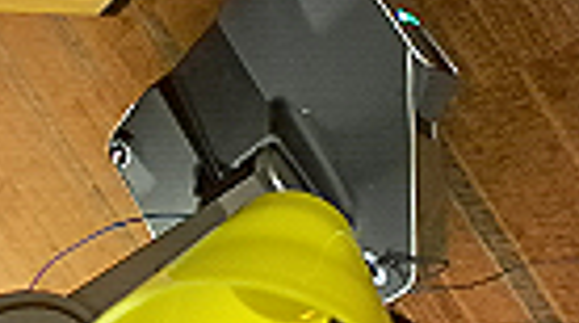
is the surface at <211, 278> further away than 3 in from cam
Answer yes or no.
yes
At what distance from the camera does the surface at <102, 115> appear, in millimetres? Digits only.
1212
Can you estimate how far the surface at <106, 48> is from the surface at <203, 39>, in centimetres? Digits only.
56.2
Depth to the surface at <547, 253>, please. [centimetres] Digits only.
77.3
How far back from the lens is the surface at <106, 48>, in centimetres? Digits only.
111.1
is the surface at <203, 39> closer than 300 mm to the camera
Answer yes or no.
no
